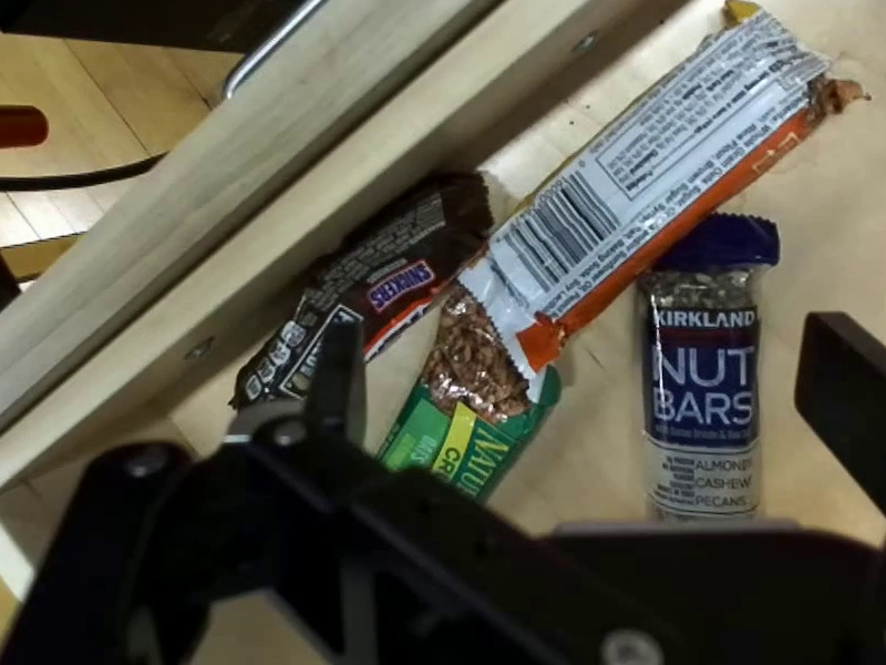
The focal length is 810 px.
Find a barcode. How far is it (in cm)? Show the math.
Location: (568, 223)
Edge pixels: (522, 262), (597, 196)
Apparent span = √((597 - 522)² + (262 - 196)²) = 100 px
Physical span ≈ 3.1 cm
Distance = focal length × physical span / apparent span = 810 × 3.1 / 100 = 25.1 cm
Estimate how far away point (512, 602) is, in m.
0.075
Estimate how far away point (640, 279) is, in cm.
26.3
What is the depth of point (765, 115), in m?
0.211
